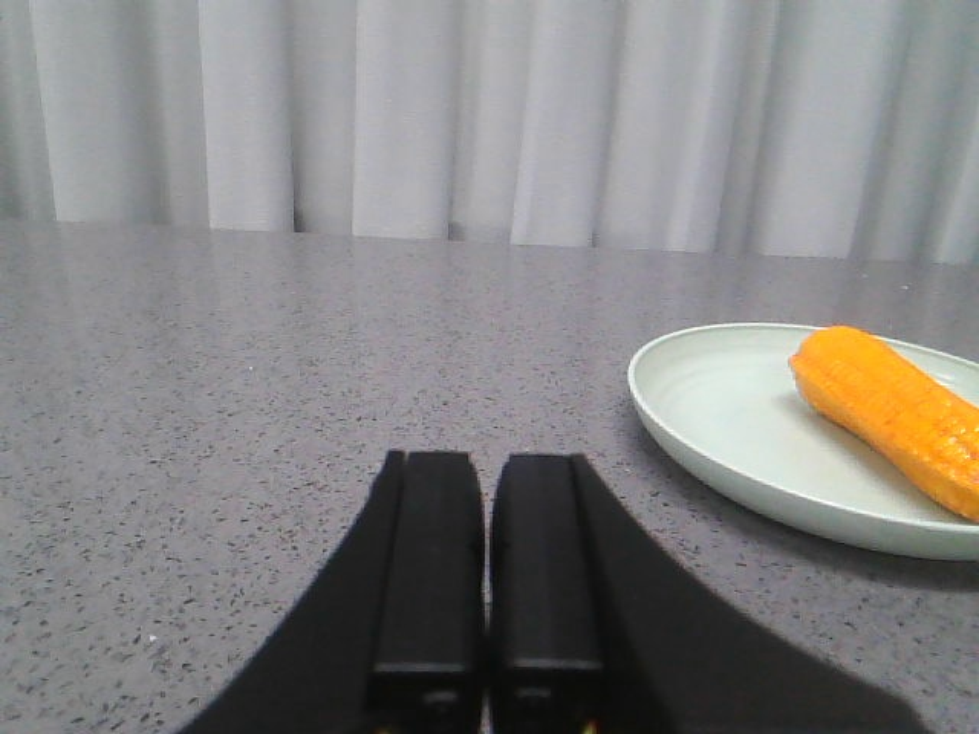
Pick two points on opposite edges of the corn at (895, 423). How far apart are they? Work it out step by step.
True size ≈ 3.7 cm
Endpoints: (877, 449), (930, 378)
Apparent size = √((930 - 877)² + (449 - 378)²) = 89 px
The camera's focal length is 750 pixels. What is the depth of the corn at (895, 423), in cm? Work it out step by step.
Distance from the camera = focal length · true size / apparent size = 750 · 3.7 / 89 = 31.2 cm
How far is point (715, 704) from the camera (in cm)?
6.0
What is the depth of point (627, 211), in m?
0.712
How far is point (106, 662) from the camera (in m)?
0.209
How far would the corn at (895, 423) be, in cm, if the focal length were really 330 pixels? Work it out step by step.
Distance from the camera = focal length · true size / apparent size = 330 · 3.7 / 89 = 13.7 cm
